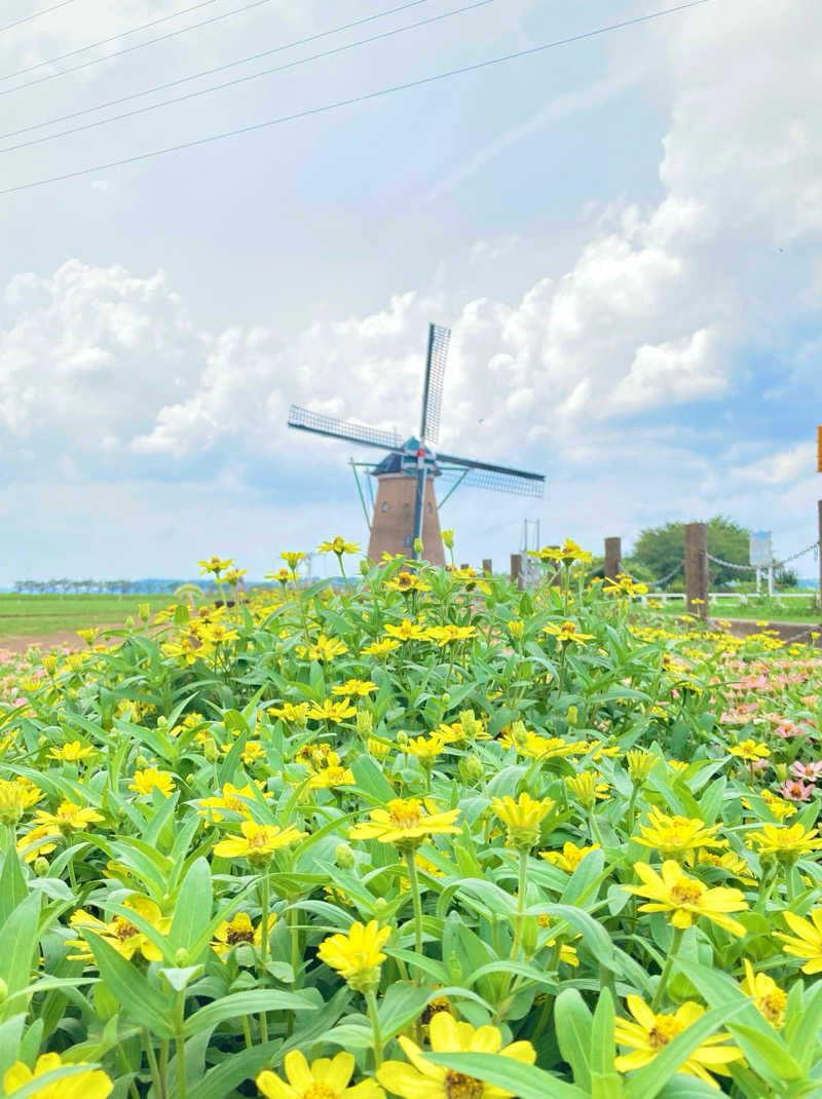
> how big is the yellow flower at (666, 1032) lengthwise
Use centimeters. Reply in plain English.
Measured along its longest side, the yellow flower at (666, 1032) is about 4.7 centimetres.
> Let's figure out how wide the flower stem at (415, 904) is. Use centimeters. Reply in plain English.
The width of the flower stem at (415, 904) is 0.3 centimetres.
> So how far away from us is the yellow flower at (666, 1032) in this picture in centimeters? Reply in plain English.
The z-distance from the camera to the yellow flower at (666, 1032) is 37.4 centimetres.
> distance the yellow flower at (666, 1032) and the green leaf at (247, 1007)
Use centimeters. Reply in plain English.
The Euclidean distance from the yellow flower at (666, 1032) to the green leaf at (247, 1007) measures 15.2 centimetres.
